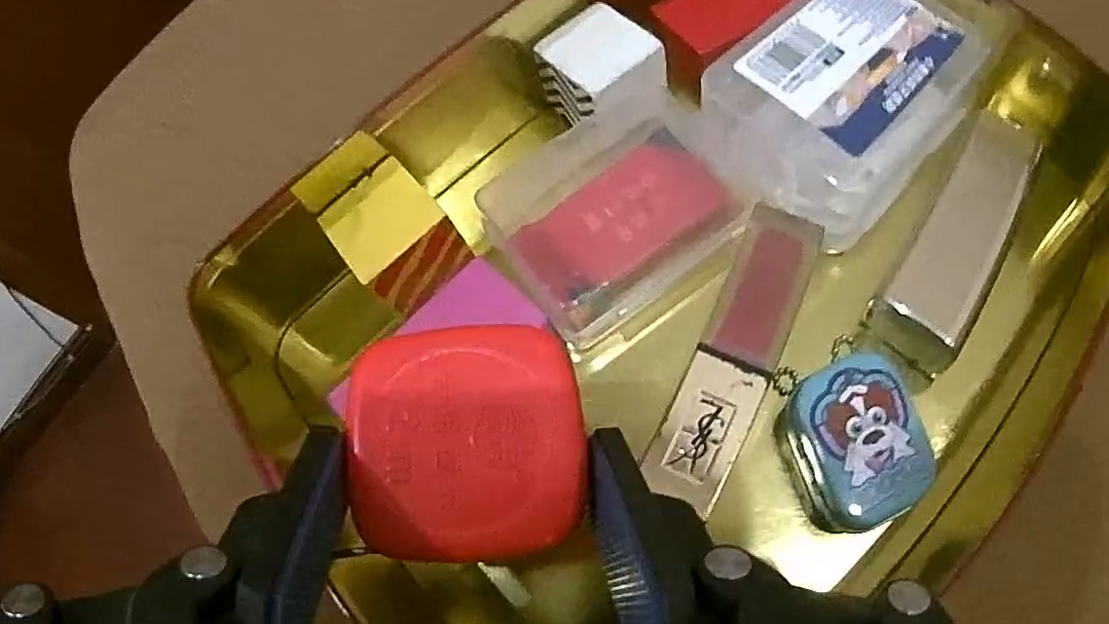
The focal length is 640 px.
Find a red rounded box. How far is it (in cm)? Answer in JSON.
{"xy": [466, 421], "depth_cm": 12.2}
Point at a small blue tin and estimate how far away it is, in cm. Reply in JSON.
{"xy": [854, 440], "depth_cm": 12.4}
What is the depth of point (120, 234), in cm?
28.1
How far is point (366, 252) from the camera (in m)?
0.180
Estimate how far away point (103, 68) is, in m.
0.698
